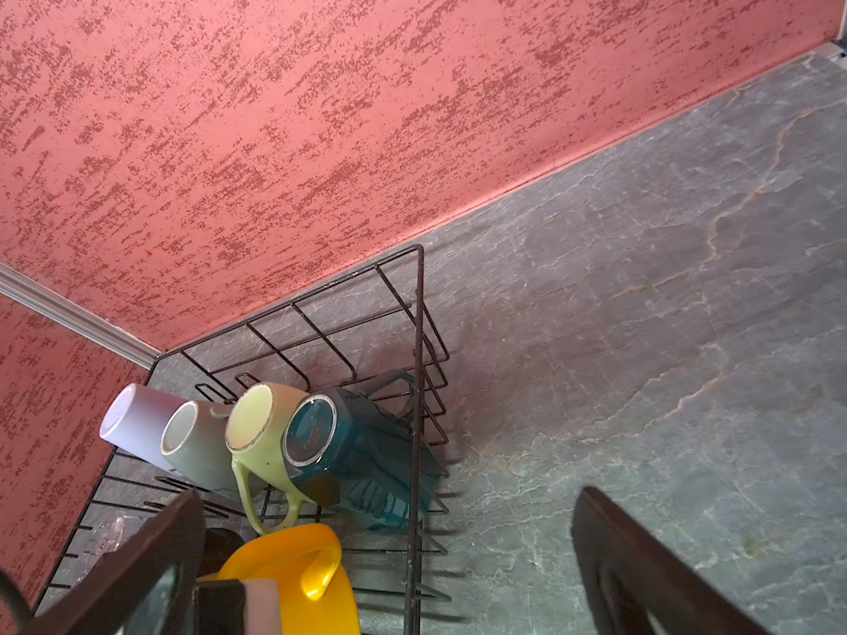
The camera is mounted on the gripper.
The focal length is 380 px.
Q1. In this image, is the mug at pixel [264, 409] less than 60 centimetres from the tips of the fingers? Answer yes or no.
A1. yes

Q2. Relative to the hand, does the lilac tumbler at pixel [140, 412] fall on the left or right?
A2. left

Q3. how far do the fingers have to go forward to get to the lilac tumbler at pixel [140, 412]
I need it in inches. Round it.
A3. roughly 10 inches

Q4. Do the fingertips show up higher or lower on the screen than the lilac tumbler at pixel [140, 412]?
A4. lower

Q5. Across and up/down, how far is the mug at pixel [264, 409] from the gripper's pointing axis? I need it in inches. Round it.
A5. 4 inches to the left, then 5 inches down

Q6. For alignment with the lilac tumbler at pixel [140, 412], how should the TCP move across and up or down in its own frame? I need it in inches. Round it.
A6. 11 inches to the left, then 8 inches down

